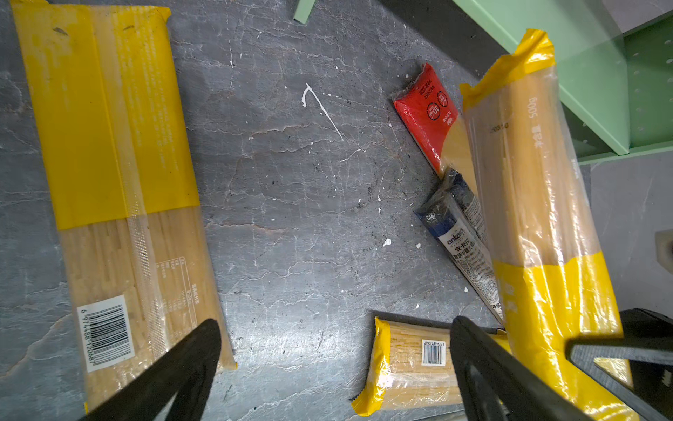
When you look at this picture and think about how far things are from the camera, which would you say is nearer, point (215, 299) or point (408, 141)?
point (215, 299)
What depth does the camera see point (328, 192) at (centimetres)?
25.9
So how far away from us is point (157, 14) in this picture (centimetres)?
17.8
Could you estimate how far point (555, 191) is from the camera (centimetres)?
17.1
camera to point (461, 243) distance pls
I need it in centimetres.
30.6
